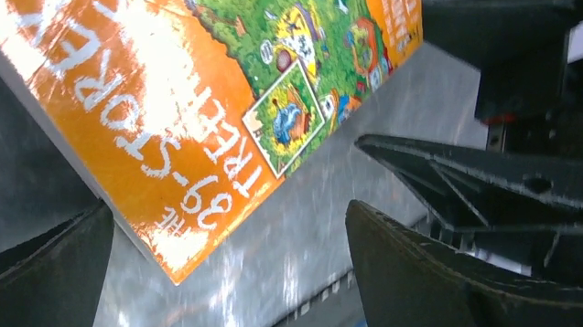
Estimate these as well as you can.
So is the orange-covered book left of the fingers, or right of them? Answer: Left
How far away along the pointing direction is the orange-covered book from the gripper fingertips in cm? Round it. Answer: 3 centimeters
